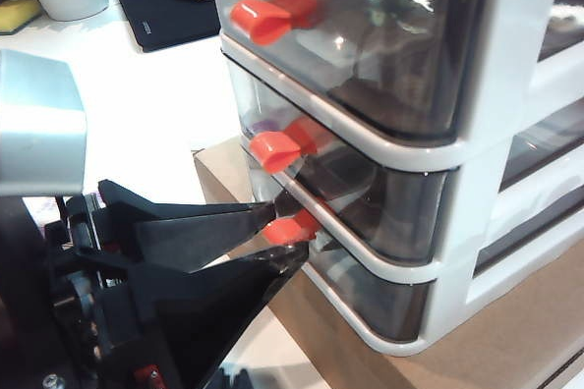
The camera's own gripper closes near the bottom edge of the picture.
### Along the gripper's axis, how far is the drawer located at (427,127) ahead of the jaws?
It's 2.2 inches.

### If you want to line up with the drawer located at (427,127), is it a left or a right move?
Right, judging by the image.

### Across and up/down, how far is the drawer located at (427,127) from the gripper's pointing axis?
It's 1.9 inches right and 1.5 inches up in the gripper's frame.

